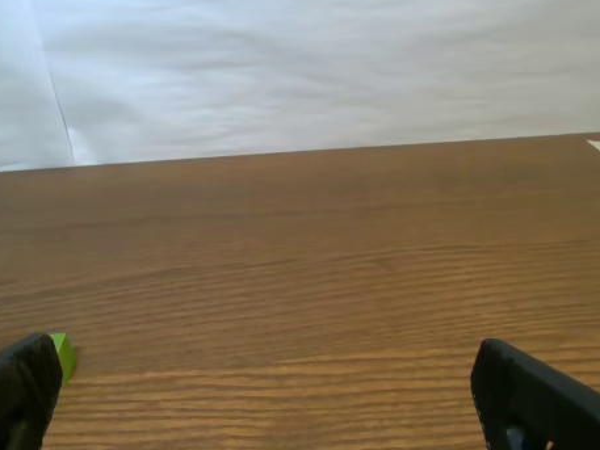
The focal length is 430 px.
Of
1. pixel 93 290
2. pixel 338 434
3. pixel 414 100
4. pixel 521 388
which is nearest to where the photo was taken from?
pixel 521 388

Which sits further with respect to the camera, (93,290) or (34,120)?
(34,120)

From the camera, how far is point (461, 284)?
38.5cm

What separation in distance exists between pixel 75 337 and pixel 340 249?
9.77 inches

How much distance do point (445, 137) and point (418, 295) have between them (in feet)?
1.187

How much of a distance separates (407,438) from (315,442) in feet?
0.183

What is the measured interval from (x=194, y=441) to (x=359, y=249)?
0.236 m

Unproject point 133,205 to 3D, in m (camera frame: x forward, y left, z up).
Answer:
(0.497, 0.199, 0.023)

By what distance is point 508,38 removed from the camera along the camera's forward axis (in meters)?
0.588

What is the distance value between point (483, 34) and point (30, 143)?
2.069 feet

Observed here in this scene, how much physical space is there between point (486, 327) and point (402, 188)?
0.231 m

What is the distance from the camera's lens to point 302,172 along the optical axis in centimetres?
57.2

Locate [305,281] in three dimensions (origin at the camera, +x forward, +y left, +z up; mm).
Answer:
(385, -4, -51)

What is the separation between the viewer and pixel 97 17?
50.2 centimetres

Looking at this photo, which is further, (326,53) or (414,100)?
(414,100)

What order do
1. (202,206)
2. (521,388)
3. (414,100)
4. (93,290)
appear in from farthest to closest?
(414,100), (202,206), (93,290), (521,388)

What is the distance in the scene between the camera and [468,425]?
27.1 centimetres

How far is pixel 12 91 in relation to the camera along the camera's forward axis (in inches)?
20.88

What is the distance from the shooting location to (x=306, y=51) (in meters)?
0.560

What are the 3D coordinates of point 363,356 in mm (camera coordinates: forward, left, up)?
(315, -45, -96)

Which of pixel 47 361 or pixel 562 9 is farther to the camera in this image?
pixel 562 9

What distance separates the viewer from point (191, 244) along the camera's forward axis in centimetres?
43.0

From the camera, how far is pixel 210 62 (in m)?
0.550
